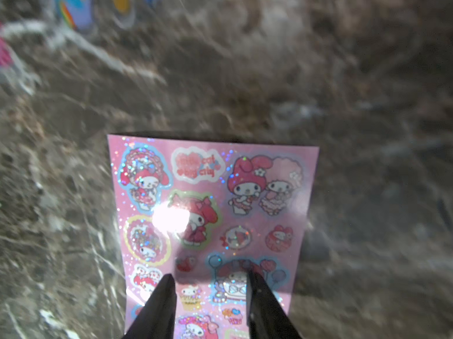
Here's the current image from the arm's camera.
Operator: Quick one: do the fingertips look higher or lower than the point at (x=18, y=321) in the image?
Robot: The fingertips are higher in the image.
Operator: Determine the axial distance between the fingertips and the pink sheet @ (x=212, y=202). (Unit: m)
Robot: 0.01m or so.
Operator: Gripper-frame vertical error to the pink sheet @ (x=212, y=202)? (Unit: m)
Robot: Move 0.04m up.
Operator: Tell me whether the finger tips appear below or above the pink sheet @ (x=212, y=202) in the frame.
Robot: The finger tips appear below the pink sheet @ (x=212, y=202) in the frame.
